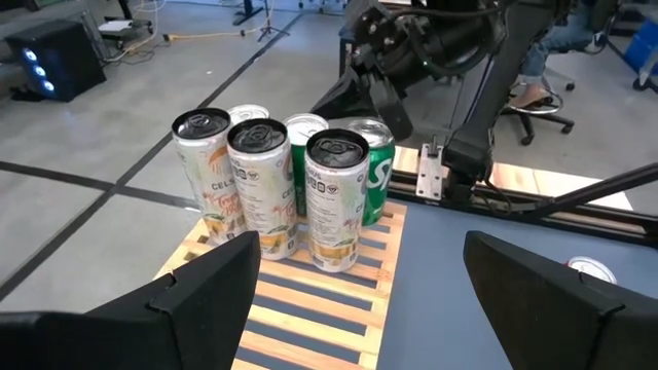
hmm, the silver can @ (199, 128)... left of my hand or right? From the hand's current position, the silver can @ (199, 128) is to the left.
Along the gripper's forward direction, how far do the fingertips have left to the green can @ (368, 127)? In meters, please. Along where the gripper points, the separation between its tips and the green can @ (368, 127) is 0.240 m.
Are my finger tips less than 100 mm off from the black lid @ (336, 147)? Nope.
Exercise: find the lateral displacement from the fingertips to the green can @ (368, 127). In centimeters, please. The sideways correction needed to align the end effector with the green can @ (368, 127) is 2.6 cm to the right.
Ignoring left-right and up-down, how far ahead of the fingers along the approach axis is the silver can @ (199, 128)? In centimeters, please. The remaining forward travel before the fingers are even with the silver can @ (199, 128) is 20.8 cm.
